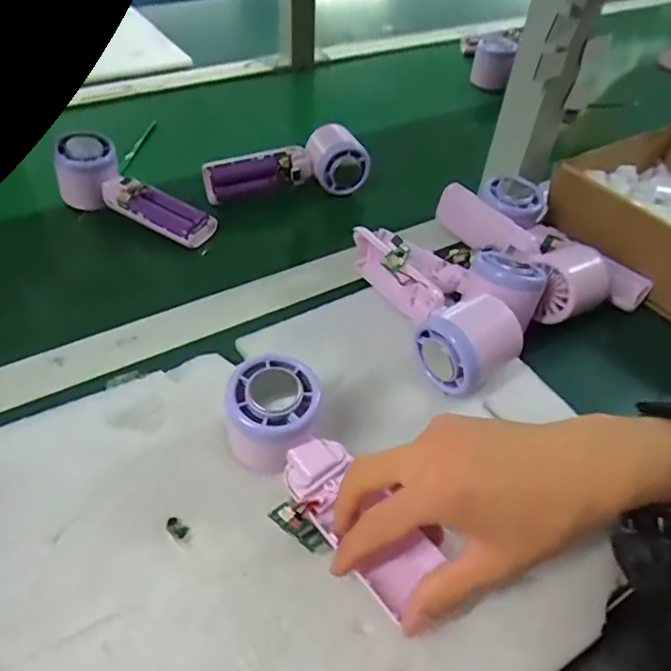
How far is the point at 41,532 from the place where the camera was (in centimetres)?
30.7

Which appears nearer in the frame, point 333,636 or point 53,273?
point 333,636

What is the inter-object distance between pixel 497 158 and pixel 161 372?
37.0 cm

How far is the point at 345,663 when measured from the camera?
275 millimetres

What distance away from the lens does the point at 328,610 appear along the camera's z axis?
29.2 cm

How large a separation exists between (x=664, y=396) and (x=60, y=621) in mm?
434

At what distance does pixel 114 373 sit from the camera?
404 mm

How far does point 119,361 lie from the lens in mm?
413

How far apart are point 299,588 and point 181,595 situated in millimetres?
62

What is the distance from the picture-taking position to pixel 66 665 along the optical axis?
264 millimetres

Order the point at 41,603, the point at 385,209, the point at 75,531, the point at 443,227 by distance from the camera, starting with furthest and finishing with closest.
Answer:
the point at 385,209, the point at 443,227, the point at 75,531, the point at 41,603

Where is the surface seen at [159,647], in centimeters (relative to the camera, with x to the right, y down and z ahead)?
(-8.8, 15.5, 27.4)

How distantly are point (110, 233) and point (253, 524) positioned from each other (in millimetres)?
358

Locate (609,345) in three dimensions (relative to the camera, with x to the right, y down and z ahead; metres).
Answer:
(0.222, 0.008, 0.447)

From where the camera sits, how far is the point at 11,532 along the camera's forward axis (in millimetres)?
306

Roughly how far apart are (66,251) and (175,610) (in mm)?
409

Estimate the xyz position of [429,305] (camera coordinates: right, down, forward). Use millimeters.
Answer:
(68, -21, 396)

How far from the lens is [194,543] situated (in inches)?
12.34

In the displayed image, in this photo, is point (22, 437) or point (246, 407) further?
point (22, 437)

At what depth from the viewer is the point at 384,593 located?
0.972ft

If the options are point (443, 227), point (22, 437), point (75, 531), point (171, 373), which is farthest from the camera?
point (443, 227)

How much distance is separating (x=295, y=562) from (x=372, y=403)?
0.119 meters

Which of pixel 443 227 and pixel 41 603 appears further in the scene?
pixel 443 227
